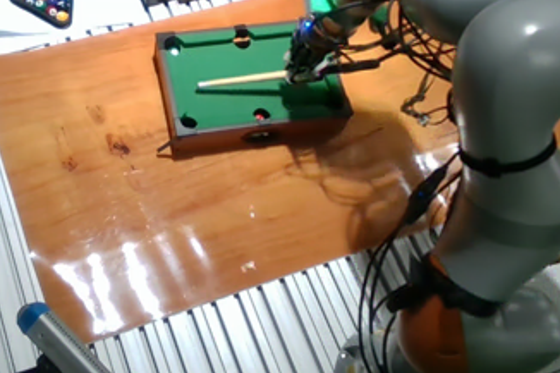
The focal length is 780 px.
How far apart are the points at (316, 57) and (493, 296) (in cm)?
57.6
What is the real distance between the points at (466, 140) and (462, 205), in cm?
9.7
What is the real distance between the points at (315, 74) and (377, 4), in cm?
19.0
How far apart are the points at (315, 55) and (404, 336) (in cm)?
55.8
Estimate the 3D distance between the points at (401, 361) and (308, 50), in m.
0.596
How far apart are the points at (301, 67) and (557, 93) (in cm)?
65.7
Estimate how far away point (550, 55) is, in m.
0.775
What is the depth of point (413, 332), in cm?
97.2
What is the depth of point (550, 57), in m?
0.775
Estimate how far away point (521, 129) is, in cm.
81.3
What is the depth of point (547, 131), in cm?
82.4
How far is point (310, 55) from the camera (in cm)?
138.3
